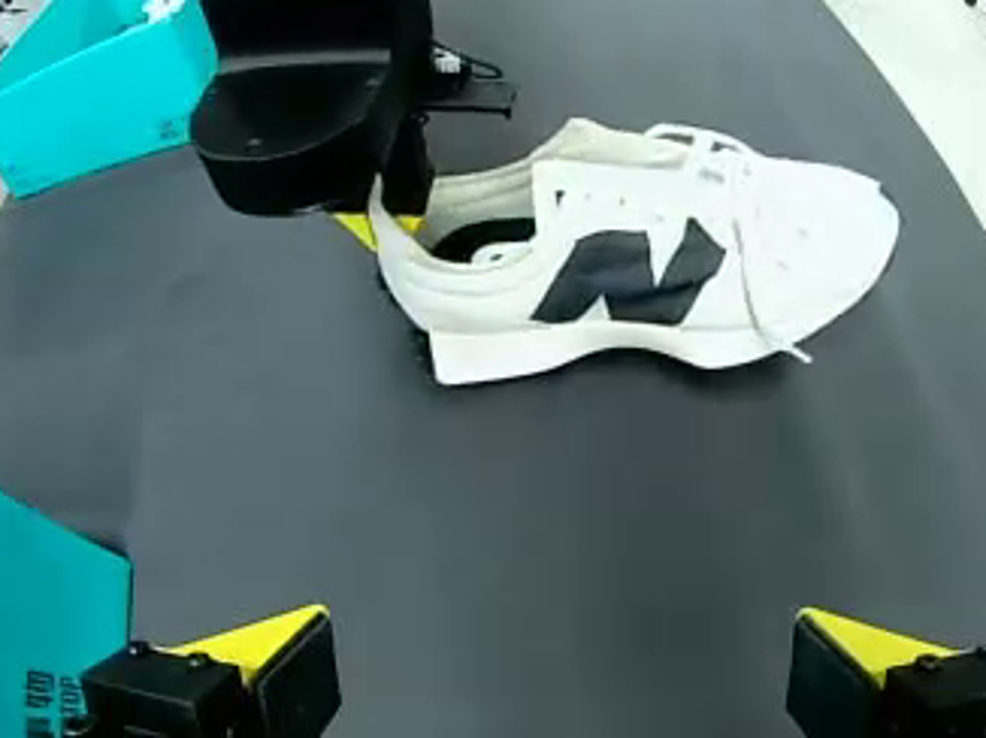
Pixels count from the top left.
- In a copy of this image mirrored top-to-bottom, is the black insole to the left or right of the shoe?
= left
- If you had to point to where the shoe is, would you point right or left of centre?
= right
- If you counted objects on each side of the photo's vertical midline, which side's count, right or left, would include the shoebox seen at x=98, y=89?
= left
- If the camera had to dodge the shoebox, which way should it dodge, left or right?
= right
